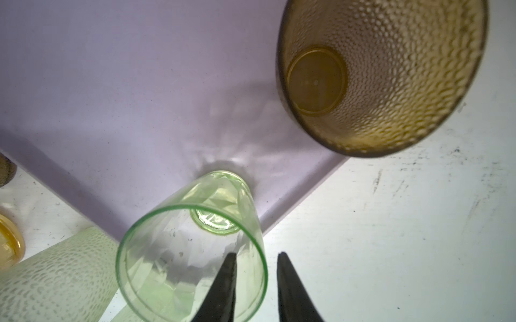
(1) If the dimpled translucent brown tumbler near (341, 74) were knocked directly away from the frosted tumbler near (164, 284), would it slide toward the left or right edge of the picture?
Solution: right
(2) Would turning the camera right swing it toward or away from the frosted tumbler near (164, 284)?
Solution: away from
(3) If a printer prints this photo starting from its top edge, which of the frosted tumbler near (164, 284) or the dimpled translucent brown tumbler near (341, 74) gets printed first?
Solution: the dimpled translucent brown tumbler
